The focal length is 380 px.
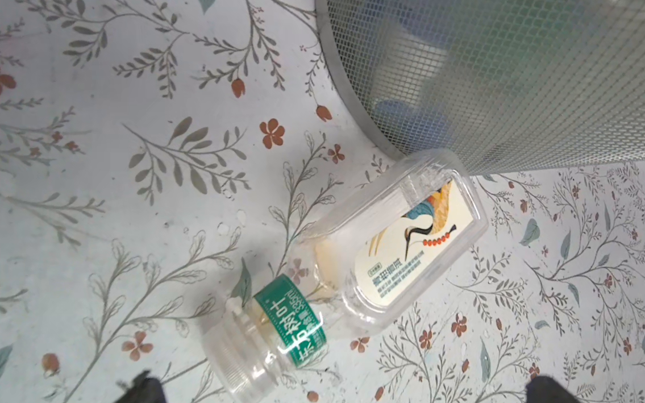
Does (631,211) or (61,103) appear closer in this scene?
(61,103)

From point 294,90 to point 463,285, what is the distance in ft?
0.631

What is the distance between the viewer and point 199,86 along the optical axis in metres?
0.215

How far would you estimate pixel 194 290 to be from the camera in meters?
0.206

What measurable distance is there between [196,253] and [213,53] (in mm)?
105

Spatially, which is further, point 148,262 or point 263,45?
point 263,45

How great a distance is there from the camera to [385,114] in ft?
0.788

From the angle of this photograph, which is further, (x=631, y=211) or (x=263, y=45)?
(x=631, y=211)

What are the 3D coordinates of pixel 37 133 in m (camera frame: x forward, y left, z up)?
(0.180, 0.126, 0.029)

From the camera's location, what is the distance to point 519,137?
0.659 ft

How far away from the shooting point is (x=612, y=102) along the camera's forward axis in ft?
0.487

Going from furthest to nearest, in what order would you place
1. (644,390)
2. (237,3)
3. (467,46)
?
(644,390) → (237,3) → (467,46)

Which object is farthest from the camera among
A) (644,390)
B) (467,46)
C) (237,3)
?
(644,390)

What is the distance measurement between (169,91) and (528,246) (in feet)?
1.051

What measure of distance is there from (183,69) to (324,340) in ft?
0.503

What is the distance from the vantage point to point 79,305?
7.23 inches

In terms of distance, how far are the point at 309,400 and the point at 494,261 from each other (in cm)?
18.9

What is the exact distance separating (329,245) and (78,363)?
122mm

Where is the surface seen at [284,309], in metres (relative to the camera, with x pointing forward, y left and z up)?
(0.186, 0.018, -0.047)

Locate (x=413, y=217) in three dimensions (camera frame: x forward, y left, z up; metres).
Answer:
(0.201, -0.048, -0.008)

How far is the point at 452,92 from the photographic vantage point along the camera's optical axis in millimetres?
204

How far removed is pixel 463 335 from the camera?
0.295 meters

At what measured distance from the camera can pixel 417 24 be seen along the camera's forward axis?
19.0cm
